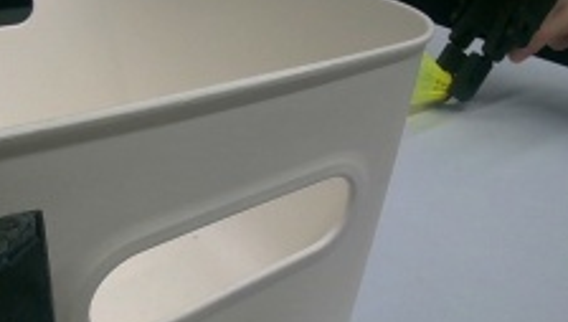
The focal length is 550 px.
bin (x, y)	(x=117, y=120)
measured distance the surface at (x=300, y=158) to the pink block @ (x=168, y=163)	no pink block visible
